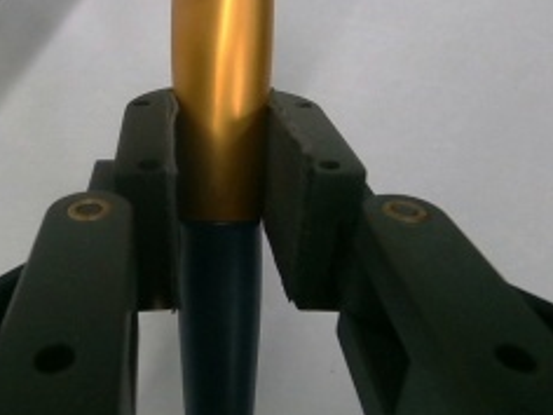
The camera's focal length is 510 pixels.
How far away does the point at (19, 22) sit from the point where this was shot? 15.3 cm
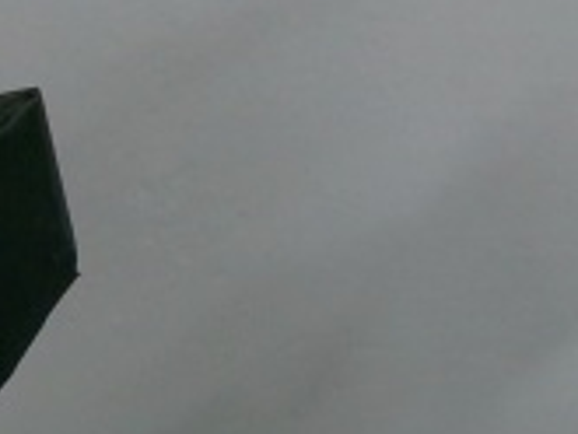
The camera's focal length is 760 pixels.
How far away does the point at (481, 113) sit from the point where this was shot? 17.6 cm
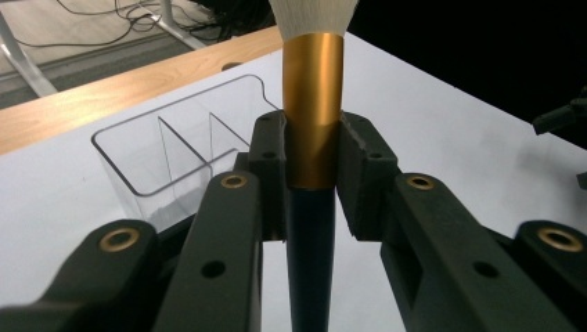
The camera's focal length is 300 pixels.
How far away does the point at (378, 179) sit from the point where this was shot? 8.4 cm
